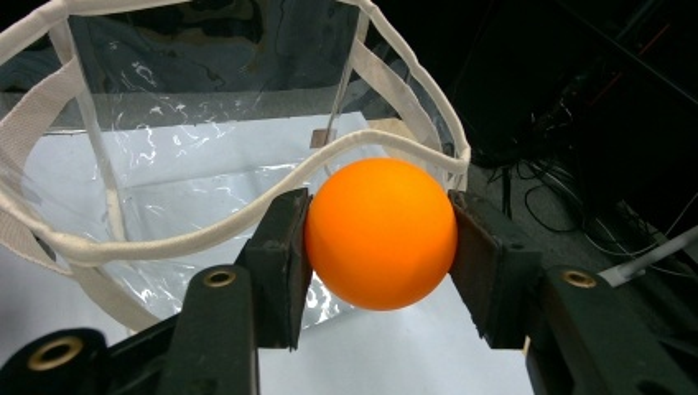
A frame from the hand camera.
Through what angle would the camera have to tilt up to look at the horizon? 46°
